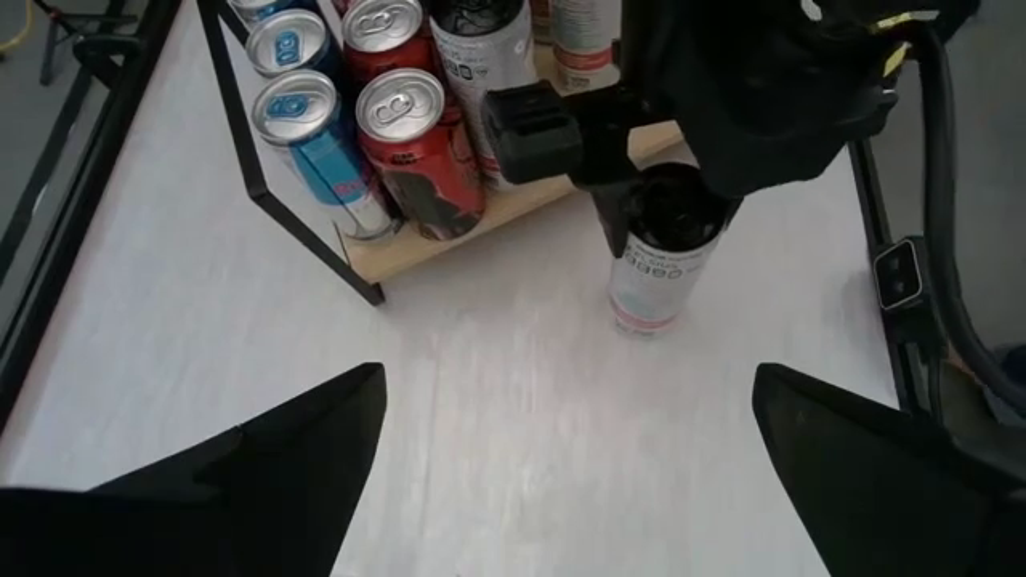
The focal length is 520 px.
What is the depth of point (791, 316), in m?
0.403
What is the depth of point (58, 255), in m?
0.486
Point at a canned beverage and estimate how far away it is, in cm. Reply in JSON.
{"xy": [300, 121], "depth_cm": 29.7}
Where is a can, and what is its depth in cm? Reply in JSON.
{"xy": [414, 141], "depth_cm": 29.9}
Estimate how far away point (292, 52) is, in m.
0.317
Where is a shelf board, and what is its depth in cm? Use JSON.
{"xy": [379, 258], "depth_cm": 40.5}
